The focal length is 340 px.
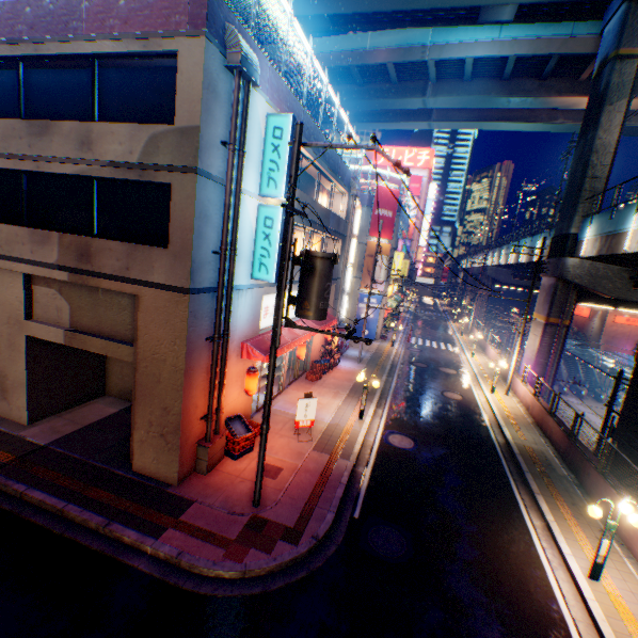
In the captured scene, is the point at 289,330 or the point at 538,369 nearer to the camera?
the point at 289,330

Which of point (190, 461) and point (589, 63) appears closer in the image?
point (190, 461)

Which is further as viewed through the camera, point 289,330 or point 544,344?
point 544,344

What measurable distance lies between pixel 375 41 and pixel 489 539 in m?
37.3

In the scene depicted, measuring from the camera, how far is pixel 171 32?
8189mm

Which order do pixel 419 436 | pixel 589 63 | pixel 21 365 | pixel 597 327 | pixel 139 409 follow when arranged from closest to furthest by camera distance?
pixel 139 409, pixel 21 365, pixel 419 436, pixel 589 63, pixel 597 327

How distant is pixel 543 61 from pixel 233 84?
30851 mm

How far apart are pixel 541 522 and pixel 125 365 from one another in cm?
1626

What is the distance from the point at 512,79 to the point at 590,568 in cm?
3620

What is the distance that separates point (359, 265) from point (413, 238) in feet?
171

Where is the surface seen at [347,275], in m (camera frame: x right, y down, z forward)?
(2.16, -3.27, 26.01)

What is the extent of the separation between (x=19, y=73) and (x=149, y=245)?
6.35 m

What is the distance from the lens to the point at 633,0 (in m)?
20.5

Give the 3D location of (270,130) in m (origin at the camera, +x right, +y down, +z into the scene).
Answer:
(-1.56, -6.07, 11.10)

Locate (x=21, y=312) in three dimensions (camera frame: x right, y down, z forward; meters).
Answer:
(-9.77, -0.22, 11.33)

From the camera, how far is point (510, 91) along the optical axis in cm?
3016

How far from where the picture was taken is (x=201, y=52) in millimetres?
8035

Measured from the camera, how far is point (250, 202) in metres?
11.1

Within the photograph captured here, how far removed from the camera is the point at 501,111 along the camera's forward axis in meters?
35.1

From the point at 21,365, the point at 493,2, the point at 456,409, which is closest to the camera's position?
the point at 21,365

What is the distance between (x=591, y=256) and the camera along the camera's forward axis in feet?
67.9

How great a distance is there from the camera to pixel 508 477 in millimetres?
13010

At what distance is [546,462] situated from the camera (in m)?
14.1
